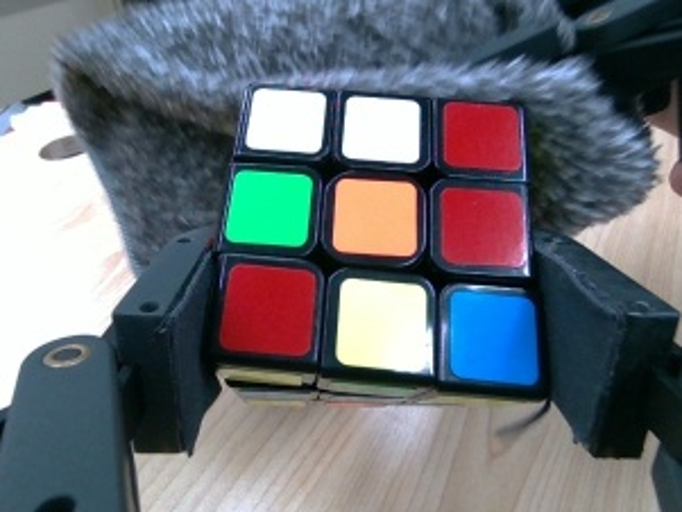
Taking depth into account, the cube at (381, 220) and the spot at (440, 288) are 1.7 cm apart.
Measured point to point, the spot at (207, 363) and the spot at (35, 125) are 46.5 cm apart.
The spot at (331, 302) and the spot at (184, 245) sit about 3.0 cm from each other.
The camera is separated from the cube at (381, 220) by 9.4 cm.
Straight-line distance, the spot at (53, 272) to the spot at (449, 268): 25.7 cm.
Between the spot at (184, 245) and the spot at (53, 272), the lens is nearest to the spot at (184, 245).
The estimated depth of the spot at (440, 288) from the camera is 9.3 cm.
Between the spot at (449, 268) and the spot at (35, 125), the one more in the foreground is the spot at (449, 268).
